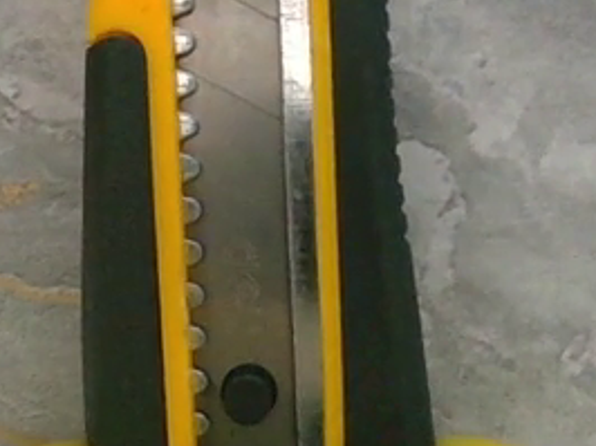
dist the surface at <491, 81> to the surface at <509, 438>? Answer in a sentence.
The distance separating the surface at <491, 81> and the surface at <509, 438> is roughly 4 cm.

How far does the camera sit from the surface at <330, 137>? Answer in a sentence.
The surface at <330, 137> lies at roughly 8 cm from the camera.

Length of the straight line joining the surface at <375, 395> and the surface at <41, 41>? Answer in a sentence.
The surface at <375, 395> and the surface at <41, 41> are 5 cm apart.

